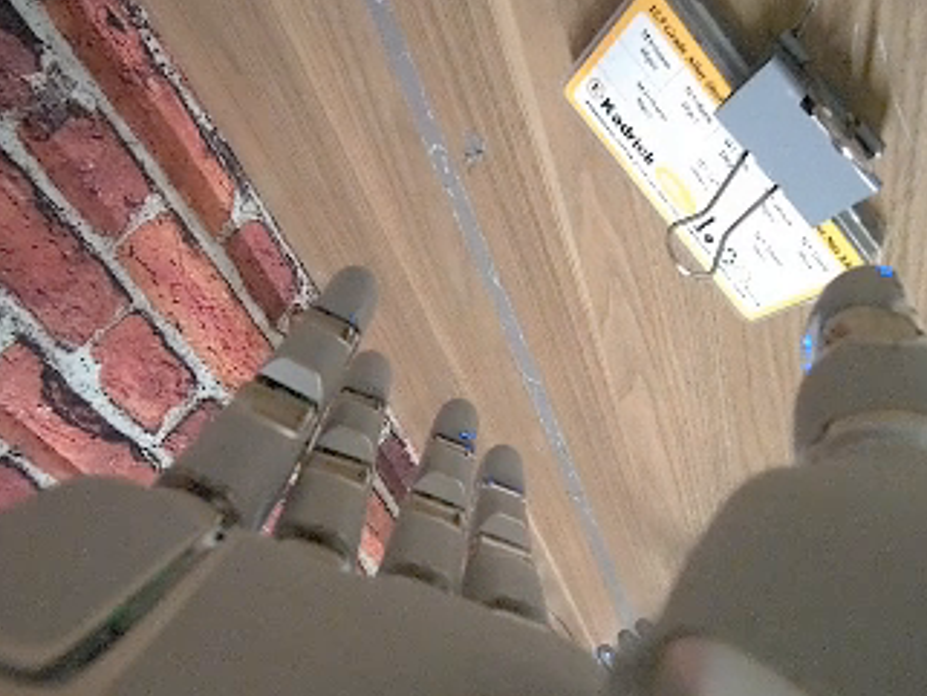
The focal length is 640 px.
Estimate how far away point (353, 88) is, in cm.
37.8
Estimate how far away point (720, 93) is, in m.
0.23
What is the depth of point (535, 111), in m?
0.30
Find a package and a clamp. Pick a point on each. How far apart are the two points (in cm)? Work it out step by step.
Package: at (688, 137), depth ≈ 24.5 cm
Clamp: at (798, 128), depth ≈ 20.4 cm
Difference in the image plane ≈ 2.5 cm
Depth difference = 24.5 - 20.4 = 4.1 cm
Total distance = √(difference in the image plane² + depth difference²) = √(2.5² + 4.1²) = 4.8 cm
